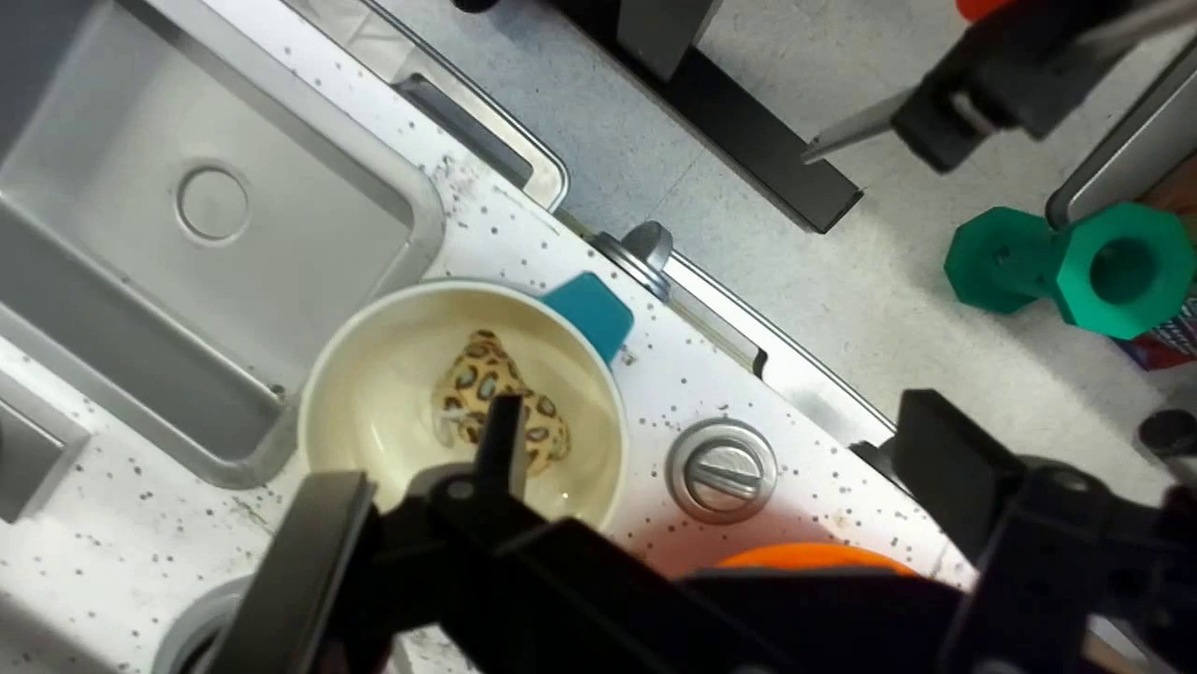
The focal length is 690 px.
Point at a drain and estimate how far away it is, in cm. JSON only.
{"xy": [213, 199], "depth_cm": 38.8}
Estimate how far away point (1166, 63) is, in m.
0.855
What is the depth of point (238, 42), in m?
0.306
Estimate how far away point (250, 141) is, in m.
0.383
